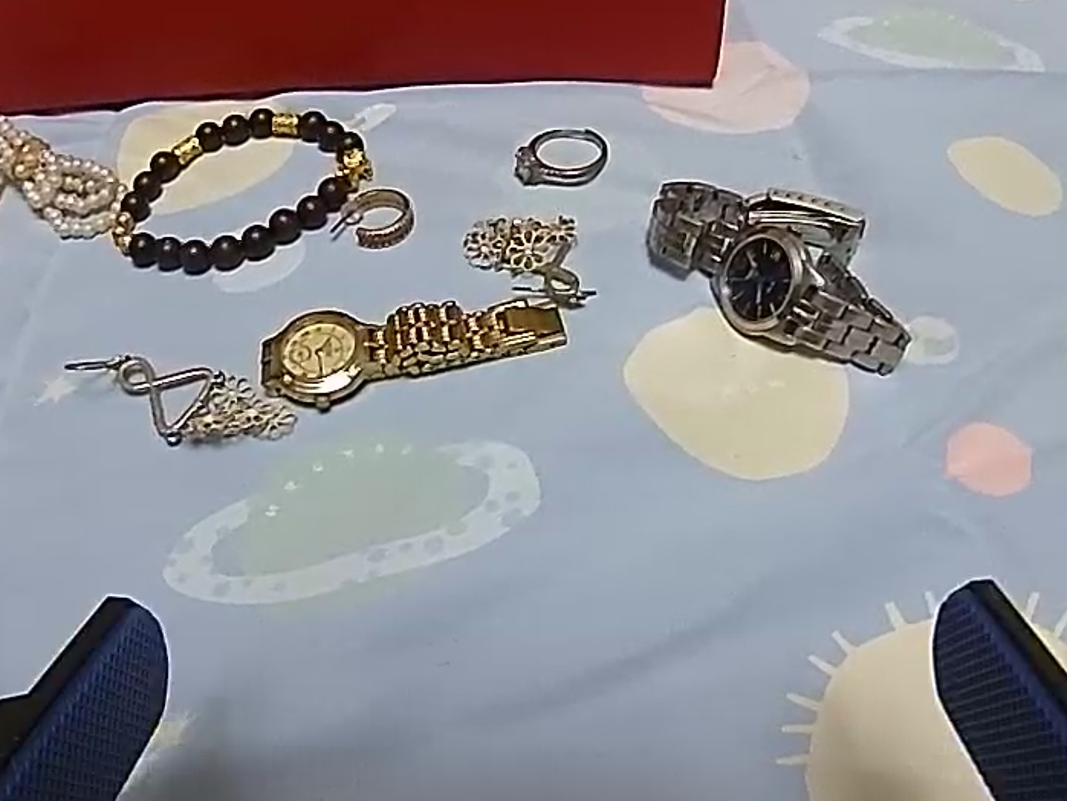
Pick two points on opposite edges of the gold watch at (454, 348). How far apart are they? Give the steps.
Real span: about 6.7 cm
Endpoints: (260, 365), (566, 339)
Span in pixels = sqrt((566 - 260)^2 + (365 - 339)^2) = 307 px
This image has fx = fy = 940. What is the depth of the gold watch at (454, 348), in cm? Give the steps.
Distance = focal length * real span / span in pixels = 940 * 6.7 / 307 = 20.5 cm
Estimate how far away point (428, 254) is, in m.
0.22
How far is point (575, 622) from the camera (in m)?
0.16
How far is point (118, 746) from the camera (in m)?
0.09
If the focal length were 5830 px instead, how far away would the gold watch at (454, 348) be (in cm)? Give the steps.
Distance = focal length * real span / span in pixels = 5830 * 6.7 / 307 = 127.2 cm
